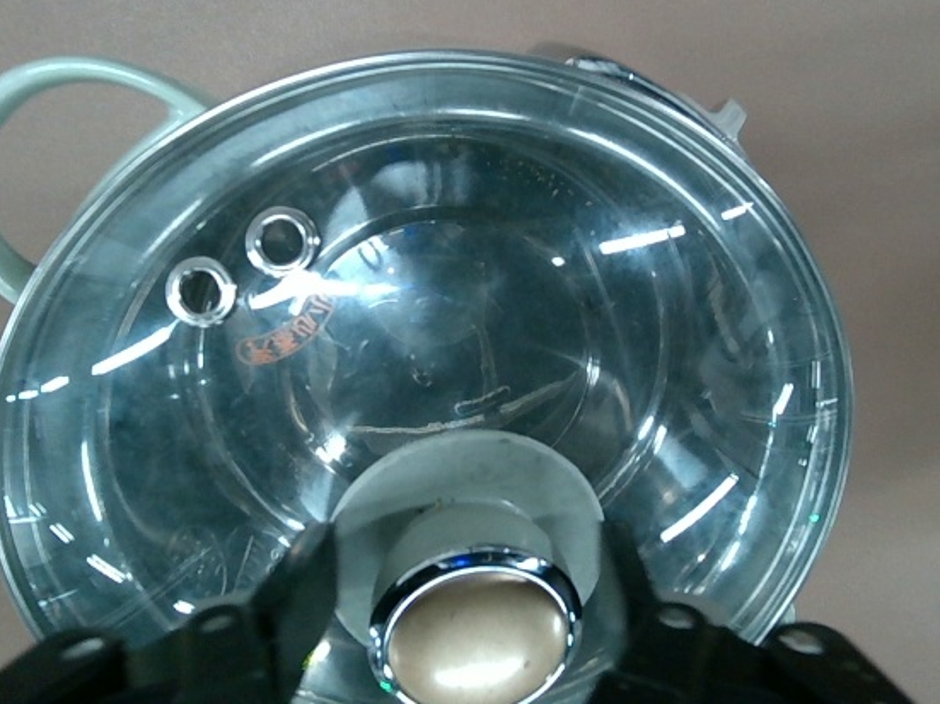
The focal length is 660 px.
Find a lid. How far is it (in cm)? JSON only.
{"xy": [384, 253], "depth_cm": 19.2}
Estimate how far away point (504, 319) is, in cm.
20.4
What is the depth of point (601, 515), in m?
0.161
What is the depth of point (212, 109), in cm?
15.5
